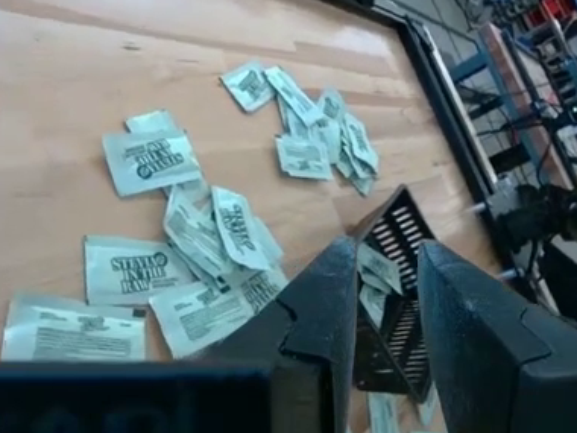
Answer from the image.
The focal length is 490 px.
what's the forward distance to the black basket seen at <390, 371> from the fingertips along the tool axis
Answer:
Roughly 16.8 cm.
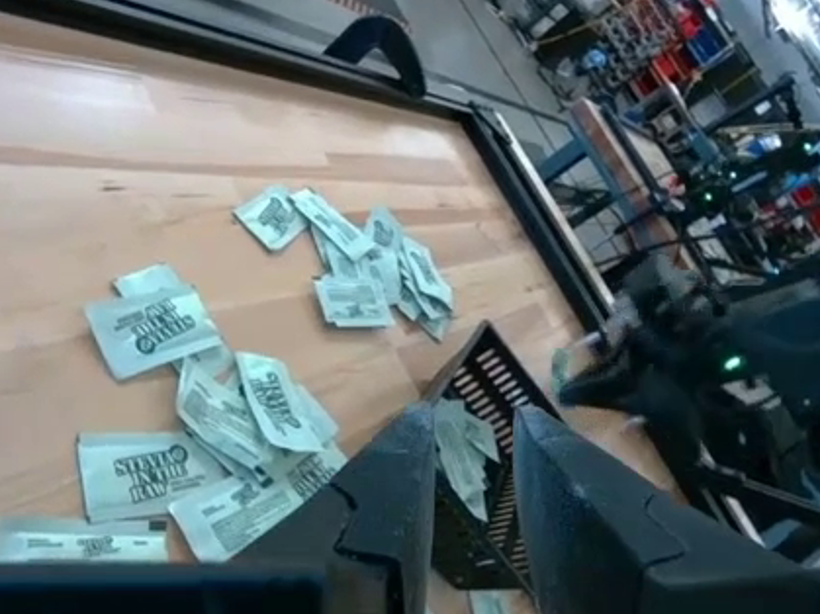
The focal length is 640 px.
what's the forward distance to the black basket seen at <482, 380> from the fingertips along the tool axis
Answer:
Roughly 30.6 cm.
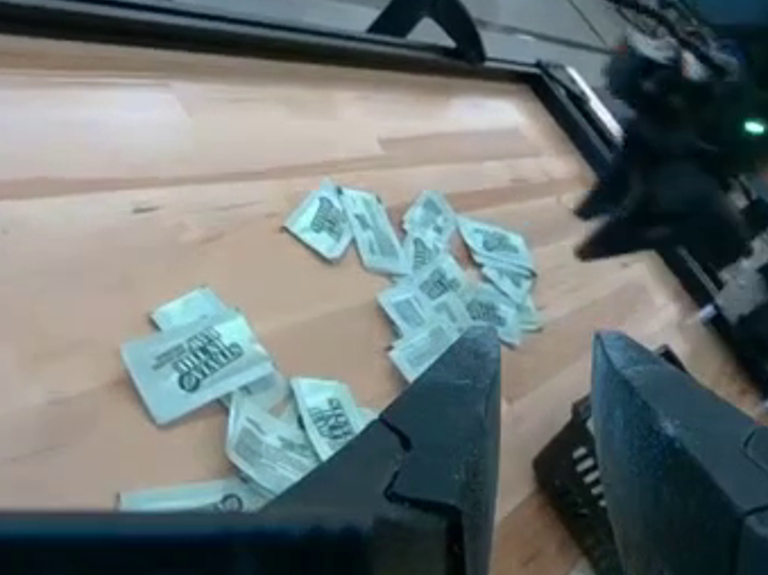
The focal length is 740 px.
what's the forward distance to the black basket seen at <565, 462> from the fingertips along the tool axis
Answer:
Roughly 24.0 cm.
